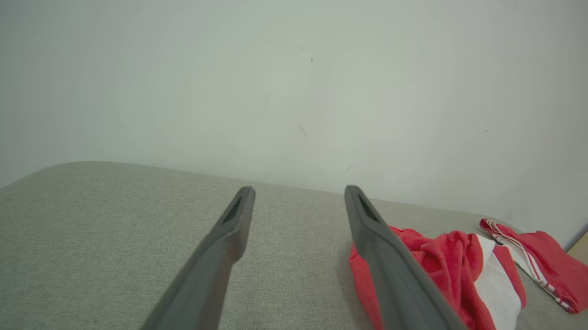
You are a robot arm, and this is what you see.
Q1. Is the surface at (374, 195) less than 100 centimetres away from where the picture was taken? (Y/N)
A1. Y

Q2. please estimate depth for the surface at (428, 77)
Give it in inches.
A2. 23

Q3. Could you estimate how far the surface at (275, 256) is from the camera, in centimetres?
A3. 26

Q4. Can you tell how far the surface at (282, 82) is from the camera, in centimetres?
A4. 53

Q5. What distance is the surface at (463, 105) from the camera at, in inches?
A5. 24

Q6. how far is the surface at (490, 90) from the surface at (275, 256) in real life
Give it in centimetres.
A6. 73

